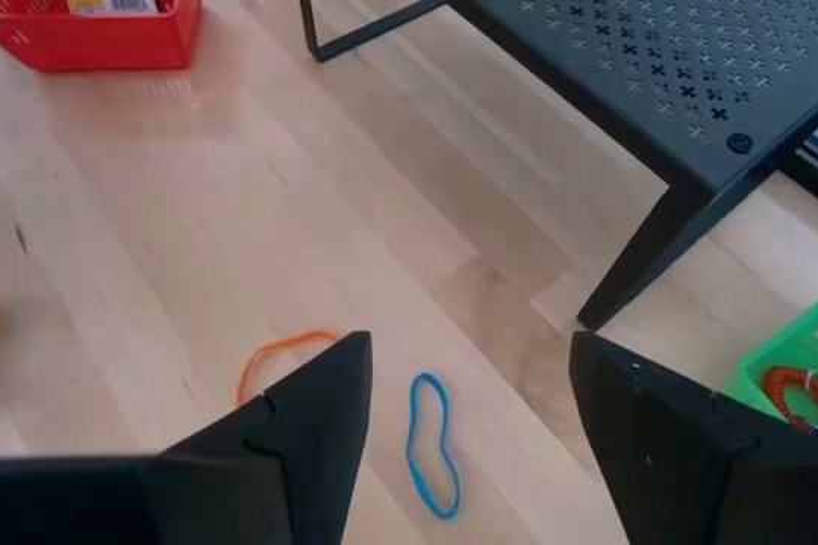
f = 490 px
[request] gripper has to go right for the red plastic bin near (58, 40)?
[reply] No
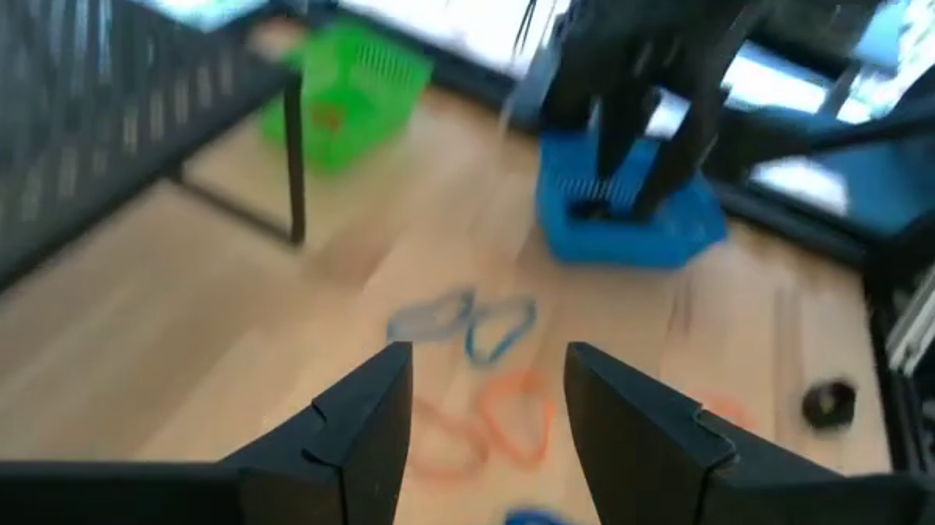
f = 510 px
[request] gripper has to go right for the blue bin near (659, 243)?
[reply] Yes
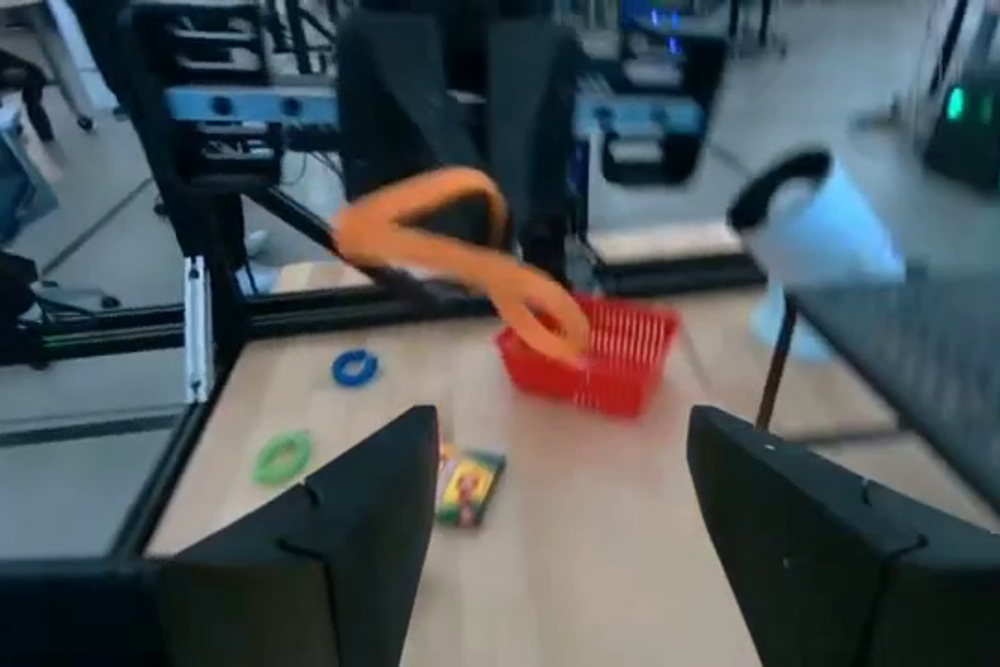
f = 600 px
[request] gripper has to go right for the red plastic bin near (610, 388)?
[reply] Yes
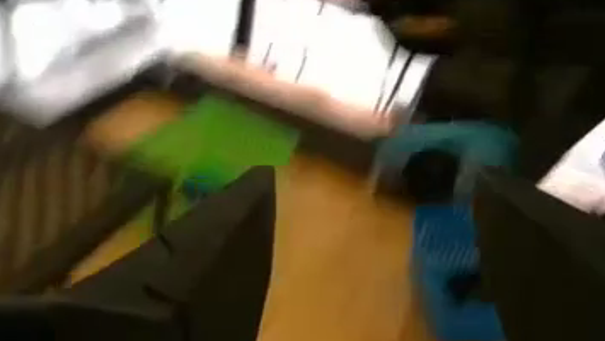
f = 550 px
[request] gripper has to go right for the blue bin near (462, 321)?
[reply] Yes
